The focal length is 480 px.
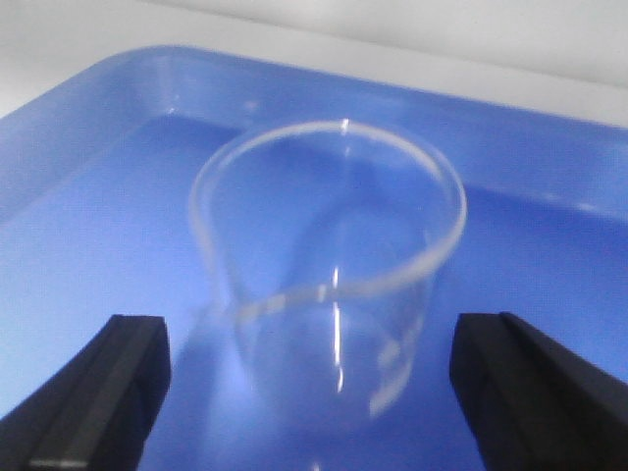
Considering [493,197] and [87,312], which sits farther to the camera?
[493,197]

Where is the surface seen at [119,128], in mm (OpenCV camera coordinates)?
(-92, -44, 231)

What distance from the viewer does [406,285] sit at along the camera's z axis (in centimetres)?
17.8

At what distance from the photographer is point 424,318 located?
162 mm

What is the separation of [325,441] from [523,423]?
7.0 centimetres

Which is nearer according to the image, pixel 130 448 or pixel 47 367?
pixel 130 448

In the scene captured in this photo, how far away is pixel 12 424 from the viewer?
0.068 meters

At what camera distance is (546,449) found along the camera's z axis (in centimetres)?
6.8

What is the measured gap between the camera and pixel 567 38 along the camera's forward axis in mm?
276

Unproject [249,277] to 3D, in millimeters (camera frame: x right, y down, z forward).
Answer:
(-23, 21, 174)

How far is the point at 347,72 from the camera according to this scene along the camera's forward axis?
11.17 inches

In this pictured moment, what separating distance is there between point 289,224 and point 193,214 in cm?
3.9

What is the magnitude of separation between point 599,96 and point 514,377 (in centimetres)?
23.1

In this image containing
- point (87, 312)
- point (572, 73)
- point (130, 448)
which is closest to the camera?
point (130, 448)

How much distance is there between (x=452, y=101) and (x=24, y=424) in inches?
7.23

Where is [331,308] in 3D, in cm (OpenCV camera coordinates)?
(0.6, 3.1, 16.7)

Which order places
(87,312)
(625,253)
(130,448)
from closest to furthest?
1. (130,448)
2. (87,312)
3. (625,253)

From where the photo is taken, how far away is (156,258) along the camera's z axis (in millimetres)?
179

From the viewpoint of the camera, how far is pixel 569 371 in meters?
0.079

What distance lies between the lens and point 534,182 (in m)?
0.202

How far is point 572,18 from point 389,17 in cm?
10.5

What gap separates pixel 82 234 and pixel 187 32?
7.25 inches

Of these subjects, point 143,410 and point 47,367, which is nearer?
point 143,410
